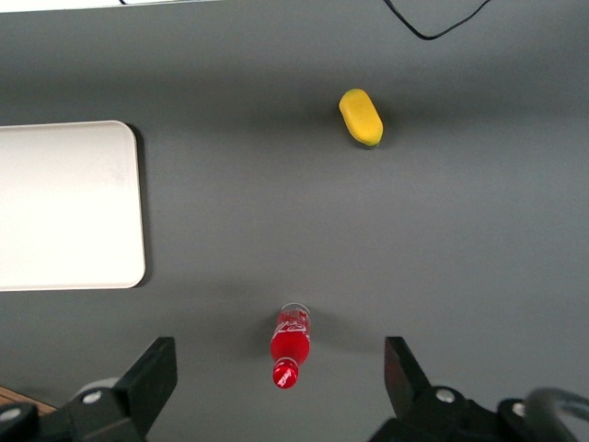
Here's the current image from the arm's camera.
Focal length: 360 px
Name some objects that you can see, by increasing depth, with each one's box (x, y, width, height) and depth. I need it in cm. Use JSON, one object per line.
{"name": "red soda bottle", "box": [271, 303, 39, 86], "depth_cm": 44.9}
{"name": "yellow mango", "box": [339, 88, 45, 58], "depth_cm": 50.1}
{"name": "white tray", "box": [0, 121, 144, 170], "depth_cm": 57.5}

